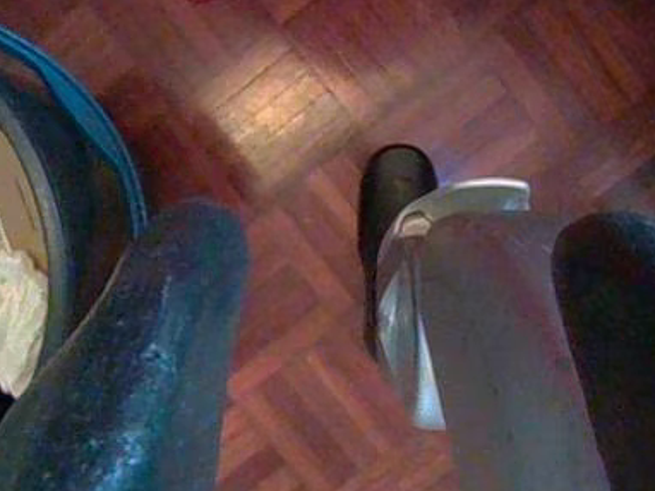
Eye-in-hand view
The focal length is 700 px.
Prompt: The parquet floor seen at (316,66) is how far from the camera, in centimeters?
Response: roughly 60.8 centimeters

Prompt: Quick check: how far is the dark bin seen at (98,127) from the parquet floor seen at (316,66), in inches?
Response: roughly 8.9 inches

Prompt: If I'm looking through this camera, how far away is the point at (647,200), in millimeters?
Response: roughly 607 millimeters

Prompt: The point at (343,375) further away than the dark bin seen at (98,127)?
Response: yes

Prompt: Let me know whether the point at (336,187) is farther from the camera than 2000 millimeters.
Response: no

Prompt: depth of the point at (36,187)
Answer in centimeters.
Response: roughly 33.6 centimeters

